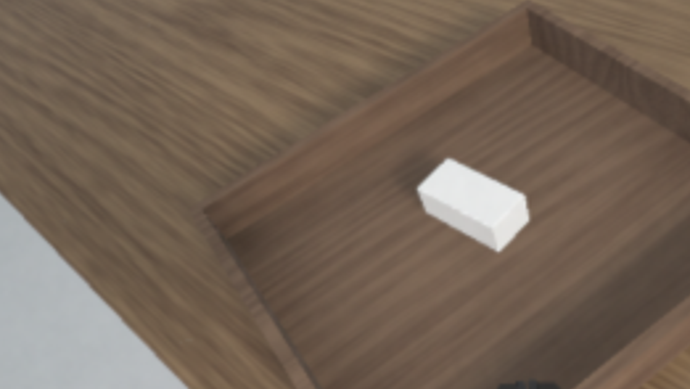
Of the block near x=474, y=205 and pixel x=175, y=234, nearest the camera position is the block near x=474, y=205.
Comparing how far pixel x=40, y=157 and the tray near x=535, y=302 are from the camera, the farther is pixel x=40, y=157.
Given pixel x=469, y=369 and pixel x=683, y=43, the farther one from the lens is pixel x=683, y=43.
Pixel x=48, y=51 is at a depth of 75.1 cm.
